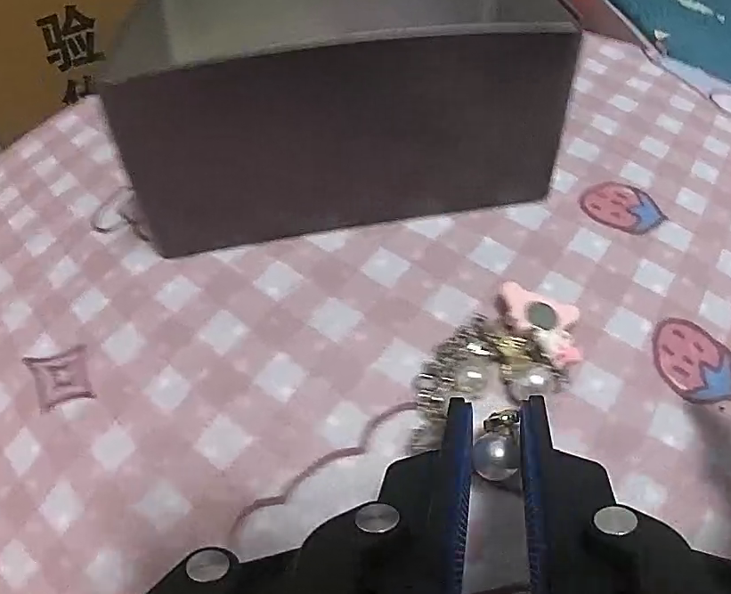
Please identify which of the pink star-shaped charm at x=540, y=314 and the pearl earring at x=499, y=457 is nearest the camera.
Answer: the pearl earring
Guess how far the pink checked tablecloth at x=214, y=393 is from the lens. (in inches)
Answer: 5.9 inches
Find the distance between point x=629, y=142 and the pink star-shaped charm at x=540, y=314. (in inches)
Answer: 4.4 inches
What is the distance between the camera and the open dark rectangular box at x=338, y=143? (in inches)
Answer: 6.2 inches
